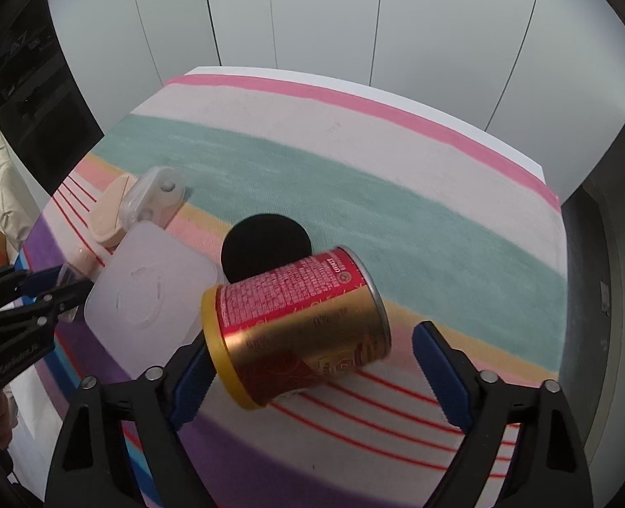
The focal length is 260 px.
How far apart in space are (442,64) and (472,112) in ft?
0.645

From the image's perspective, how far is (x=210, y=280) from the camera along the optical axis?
0.118 metres

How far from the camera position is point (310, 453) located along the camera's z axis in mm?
102

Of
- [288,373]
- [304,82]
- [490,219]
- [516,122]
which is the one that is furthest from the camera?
[516,122]

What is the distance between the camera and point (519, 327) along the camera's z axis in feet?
0.407

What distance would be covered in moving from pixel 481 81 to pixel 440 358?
0.896 meters

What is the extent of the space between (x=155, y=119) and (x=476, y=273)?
370 mm

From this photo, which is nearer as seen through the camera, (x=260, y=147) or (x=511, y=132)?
(x=260, y=147)

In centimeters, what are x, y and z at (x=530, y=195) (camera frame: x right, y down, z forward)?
(21.0, -5.6, 17.5)

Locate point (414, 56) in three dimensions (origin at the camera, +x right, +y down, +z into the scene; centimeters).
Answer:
(33.7, -66.4, 61.4)

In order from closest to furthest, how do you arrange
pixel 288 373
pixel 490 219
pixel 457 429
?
1. pixel 288 373
2. pixel 457 429
3. pixel 490 219

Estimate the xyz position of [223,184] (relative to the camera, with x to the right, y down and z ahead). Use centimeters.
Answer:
(-6.8, -5.3, 18.1)

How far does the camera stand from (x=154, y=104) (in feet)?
0.866

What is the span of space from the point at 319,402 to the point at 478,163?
23.5cm

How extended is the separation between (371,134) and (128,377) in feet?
0.872

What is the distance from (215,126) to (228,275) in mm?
170

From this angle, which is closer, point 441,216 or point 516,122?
point 441,216

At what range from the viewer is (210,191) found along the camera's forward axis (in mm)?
179

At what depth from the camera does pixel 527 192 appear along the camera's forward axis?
0.177 metres

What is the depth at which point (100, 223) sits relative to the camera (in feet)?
0.496

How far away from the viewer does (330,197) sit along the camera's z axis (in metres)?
0.172

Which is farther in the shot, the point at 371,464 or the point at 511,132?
the point at 511,132

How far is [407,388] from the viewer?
0.116 m
